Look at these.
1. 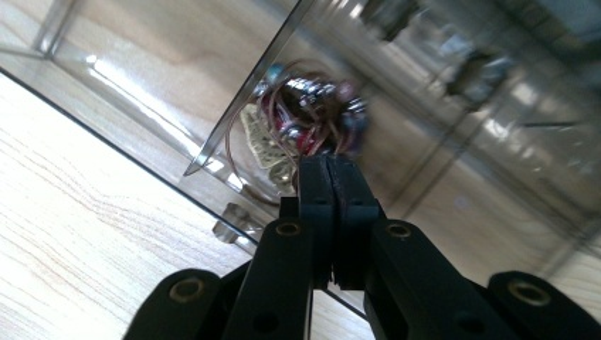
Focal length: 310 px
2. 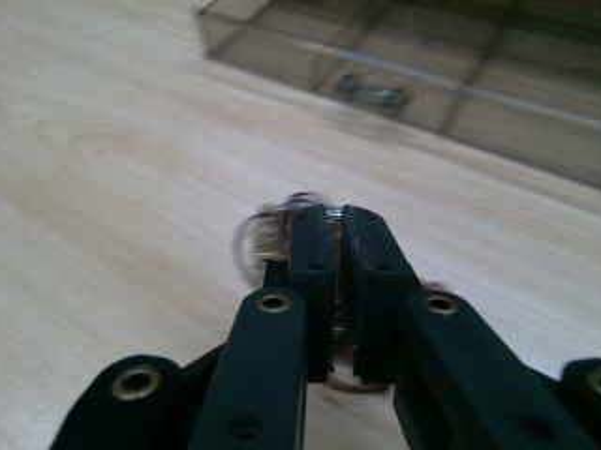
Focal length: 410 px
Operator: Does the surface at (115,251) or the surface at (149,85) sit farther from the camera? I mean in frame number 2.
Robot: The surface at (149,85) is further away.
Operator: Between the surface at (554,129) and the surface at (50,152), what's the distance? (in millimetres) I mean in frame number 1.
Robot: 206 millimeters or so.
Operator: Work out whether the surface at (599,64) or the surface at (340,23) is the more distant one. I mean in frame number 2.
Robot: The surface at (340,23) is further away.
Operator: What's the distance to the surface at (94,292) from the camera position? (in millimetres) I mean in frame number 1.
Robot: Roughly 136 millimeters.
